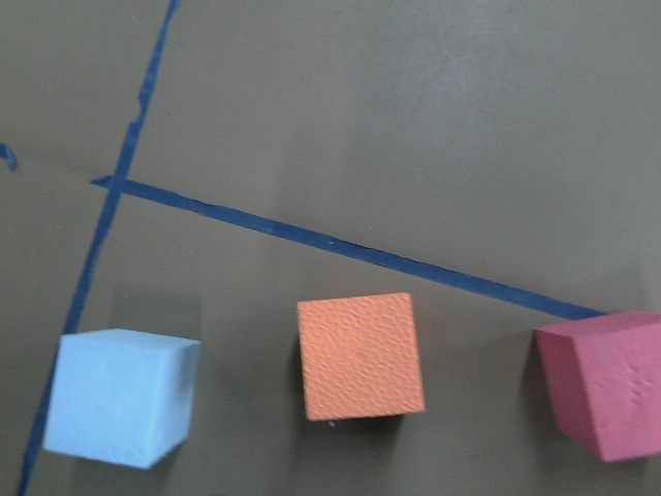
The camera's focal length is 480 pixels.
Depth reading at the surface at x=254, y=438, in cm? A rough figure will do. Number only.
31
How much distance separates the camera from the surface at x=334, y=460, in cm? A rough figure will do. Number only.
30
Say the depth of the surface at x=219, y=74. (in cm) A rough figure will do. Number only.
33
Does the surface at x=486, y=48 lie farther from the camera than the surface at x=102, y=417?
Yep.
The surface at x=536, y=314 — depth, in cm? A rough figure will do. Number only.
30
